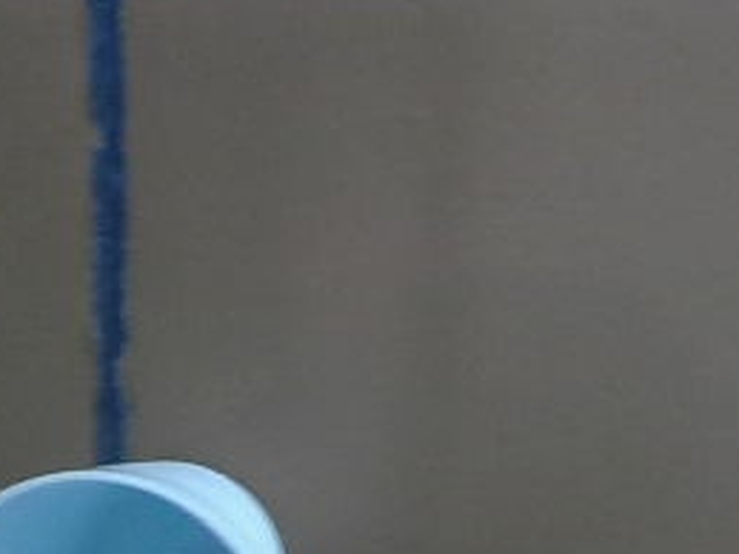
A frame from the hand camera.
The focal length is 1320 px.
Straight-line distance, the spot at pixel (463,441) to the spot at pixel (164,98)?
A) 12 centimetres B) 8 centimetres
A
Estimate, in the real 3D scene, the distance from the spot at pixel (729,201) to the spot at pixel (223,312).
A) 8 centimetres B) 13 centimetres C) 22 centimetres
B
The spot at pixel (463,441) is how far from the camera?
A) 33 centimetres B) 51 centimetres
A
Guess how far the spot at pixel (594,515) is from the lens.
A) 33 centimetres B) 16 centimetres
A
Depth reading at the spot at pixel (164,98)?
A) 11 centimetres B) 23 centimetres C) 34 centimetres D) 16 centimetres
C
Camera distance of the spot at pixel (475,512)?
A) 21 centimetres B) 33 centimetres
B
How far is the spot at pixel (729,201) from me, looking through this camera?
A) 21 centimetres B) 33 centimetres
B
